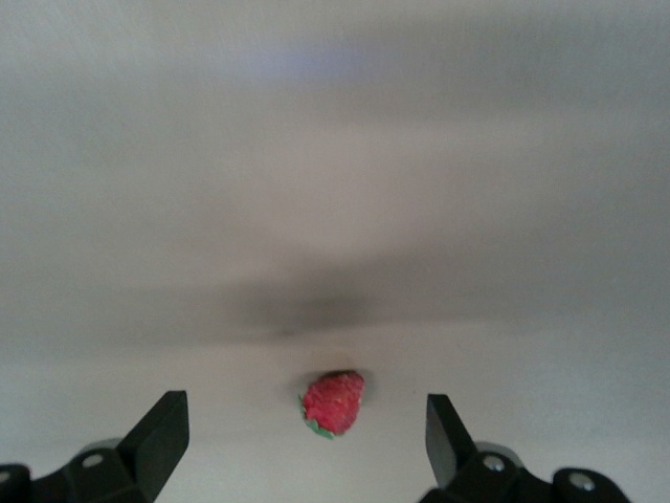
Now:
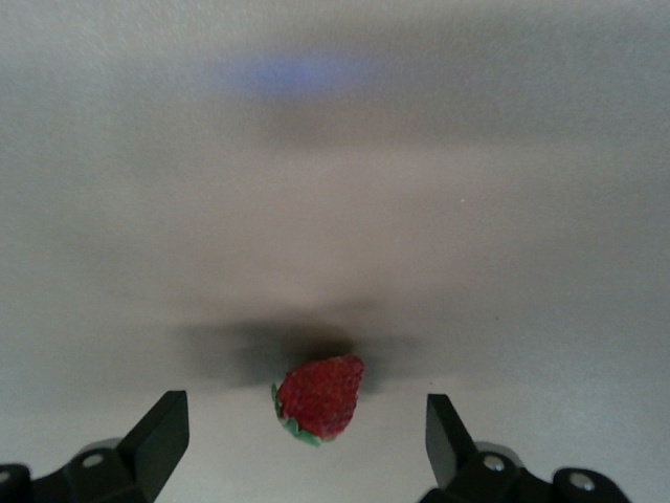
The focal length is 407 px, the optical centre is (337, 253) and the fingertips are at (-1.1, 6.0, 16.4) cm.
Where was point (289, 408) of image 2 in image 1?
[311, 412]
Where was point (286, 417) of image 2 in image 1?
[309, 419]
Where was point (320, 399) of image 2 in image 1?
[333, 407]
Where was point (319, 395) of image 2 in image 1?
[333, 404]
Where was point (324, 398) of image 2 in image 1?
[336, 406]
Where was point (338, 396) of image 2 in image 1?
[346, 404]
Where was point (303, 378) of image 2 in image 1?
[320, 392]
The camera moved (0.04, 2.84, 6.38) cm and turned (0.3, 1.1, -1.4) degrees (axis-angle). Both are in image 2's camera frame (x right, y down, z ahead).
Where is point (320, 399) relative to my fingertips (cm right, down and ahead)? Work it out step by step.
Same point in image 1: (333, 407)
Lens distortion: small, but there's too little parallax to triangulate reliably
Depth by eye: about 14.8 cm
Right of the camera = (x - centre x) * depth / focal length = (320 - 337) * 14.8 / 407 = -0.6 cm
Down from the camera = (y - centre y) * depth / focal length = (399 - 253) * 14.8 / 407 = 5.3 cm
Offset = (right, down, depth) - fingertips = (-0.6, 5.3, 14.8) - (-1.1, 6.0, 16.4) = (0.5, -0.7, -1.6) cm
Between the fingers? yes
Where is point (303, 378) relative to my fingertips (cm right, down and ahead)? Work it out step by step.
Same point in image 1: (320, 392)
Lens distortion: small
With the camera's turn undone = (320, 392) rotated by (-0.3, -1.1, 1.4) degrees = (309, 394)
Shift in y = 394 - 378 = 16 px
Pixels from centre = 394 - 253 = 141 px
Depth = (focal length * move down - pixels from centre * move ahead) / shift = (407 * 2.84 - 141 * 6.38) / 16 = (1155.88 - 899.58) / 16 = 256.3 / 16 = 16.0 cm
Right of the camera = (x - centre x) * depth / focal length = (303 - 337) * 16.0 / 407 = -1.3 cm
Down from the camera = (y - centre y) * depth / focal length = (378 - 253) * 16.0 / 407 = 4.9 cm
Offset = (right, down, depth) - fingertips = (-1.3, 4.9, 16.0) - (-1.1, 6.0, 16.4) = (-0.2, -1.1, -0.4) cm
Between the fingers? yes
